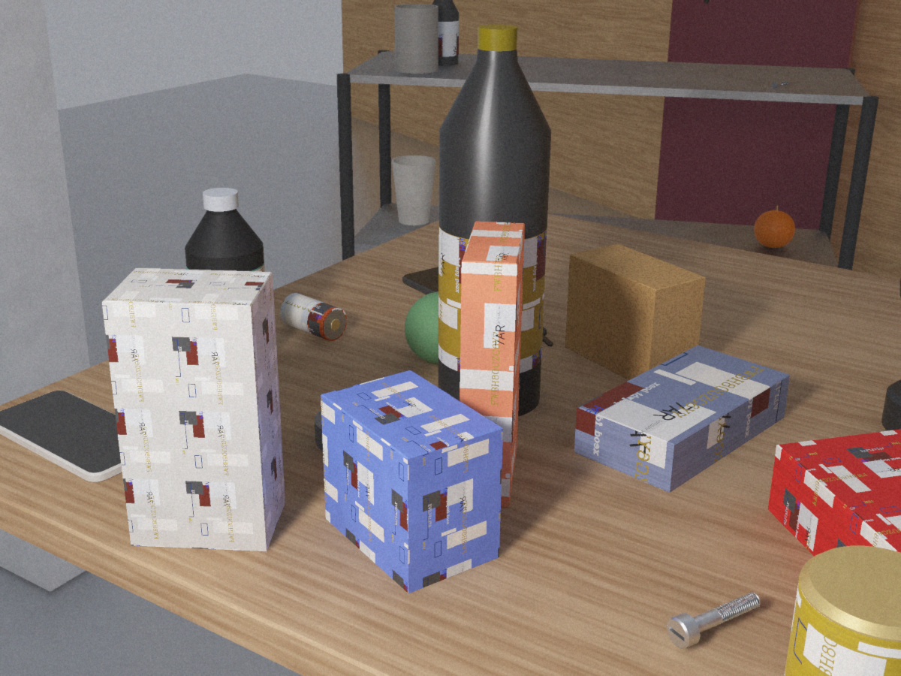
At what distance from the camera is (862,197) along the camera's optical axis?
1.69 meters

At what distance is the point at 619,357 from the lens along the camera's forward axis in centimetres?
100.6

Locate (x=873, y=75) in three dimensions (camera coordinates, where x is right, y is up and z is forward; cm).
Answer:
(118.8, 73.7, 314.0)

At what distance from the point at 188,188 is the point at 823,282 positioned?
11.458 feet

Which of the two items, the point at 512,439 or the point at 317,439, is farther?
the point at 317,439

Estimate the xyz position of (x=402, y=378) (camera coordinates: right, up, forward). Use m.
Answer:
(-0.033, -0.028, 0.769)

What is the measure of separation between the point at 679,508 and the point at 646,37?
3295 millimetres

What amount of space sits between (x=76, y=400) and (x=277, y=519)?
260mm

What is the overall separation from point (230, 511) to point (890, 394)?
53.3 cm

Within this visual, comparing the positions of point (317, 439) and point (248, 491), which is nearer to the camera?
point (248, 491)

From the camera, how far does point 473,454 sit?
2.285ft

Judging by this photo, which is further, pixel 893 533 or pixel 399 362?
pixel 399 362

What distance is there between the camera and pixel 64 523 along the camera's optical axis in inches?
30.54

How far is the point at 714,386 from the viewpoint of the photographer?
2.941 ft

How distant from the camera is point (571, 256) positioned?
1032 millimetres

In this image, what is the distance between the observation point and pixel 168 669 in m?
1.76

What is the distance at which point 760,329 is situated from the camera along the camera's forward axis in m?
1.12
